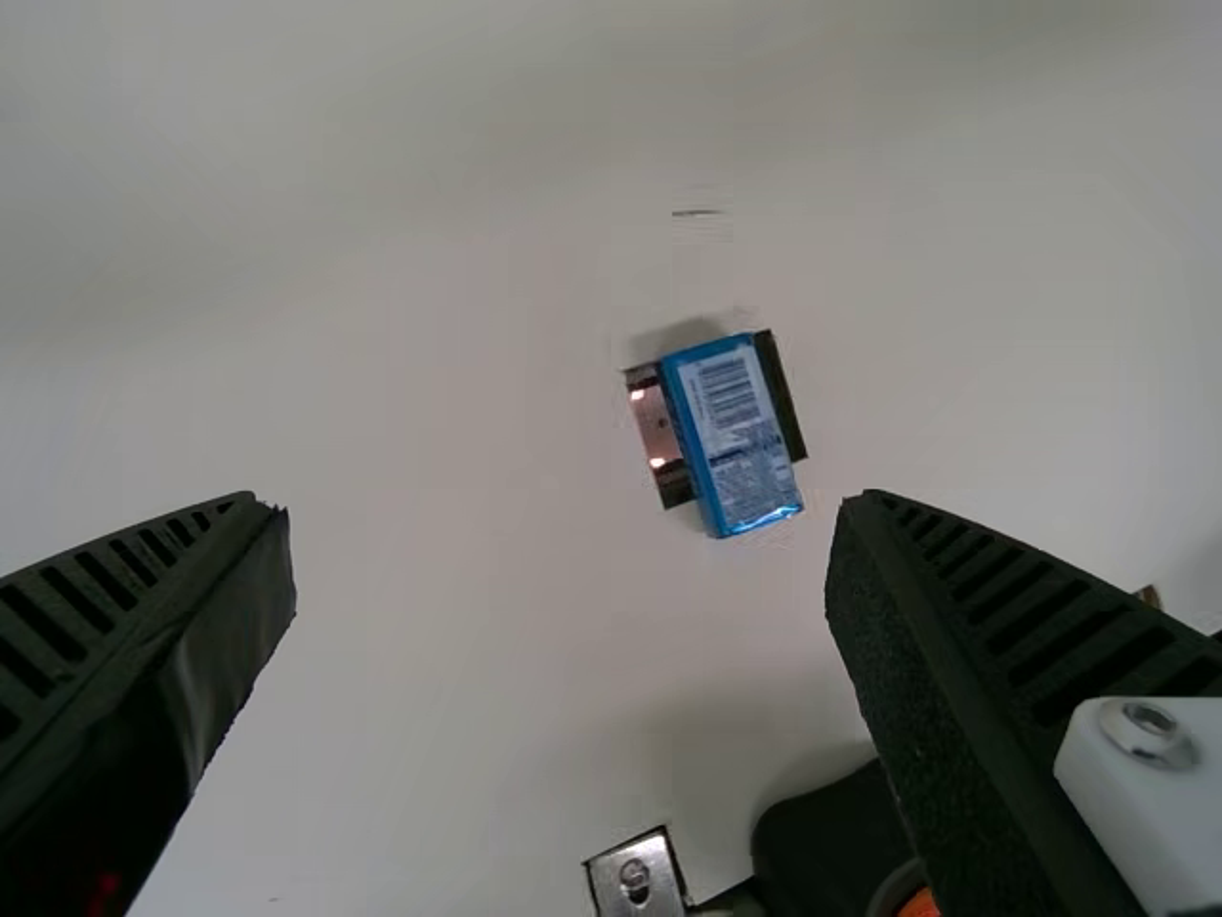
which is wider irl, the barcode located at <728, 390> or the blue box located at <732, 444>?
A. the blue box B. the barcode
A

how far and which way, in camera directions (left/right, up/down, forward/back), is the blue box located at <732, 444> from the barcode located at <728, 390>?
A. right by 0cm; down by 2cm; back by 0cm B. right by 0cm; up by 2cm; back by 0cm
A

